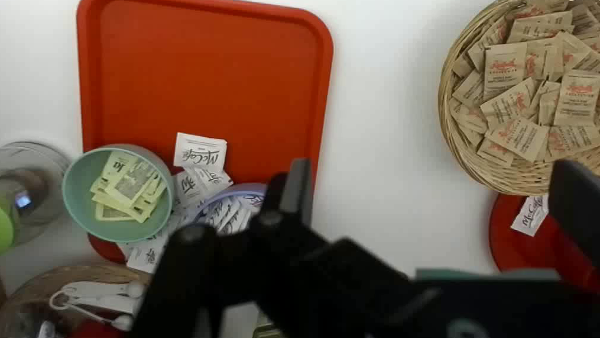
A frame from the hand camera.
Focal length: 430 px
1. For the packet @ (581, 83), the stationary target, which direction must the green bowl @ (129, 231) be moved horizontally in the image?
Right
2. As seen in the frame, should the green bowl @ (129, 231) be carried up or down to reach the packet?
Up
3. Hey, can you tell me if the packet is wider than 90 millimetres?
No
